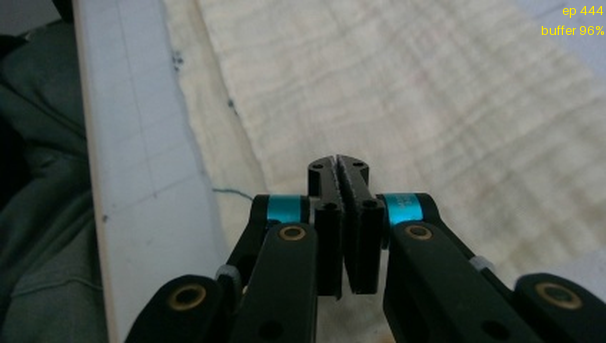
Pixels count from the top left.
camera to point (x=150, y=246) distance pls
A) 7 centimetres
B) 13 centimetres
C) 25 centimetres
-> B
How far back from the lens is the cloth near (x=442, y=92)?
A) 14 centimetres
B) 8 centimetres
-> A
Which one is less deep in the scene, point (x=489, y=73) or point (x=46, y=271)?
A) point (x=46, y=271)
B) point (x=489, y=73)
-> B
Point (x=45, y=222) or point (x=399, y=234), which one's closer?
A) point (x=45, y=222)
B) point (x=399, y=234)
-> B
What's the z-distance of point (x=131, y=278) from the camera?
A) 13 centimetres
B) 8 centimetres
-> A
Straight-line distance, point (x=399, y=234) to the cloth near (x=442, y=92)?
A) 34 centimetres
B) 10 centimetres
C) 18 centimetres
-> B
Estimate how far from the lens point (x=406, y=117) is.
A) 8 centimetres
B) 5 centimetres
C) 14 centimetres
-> C
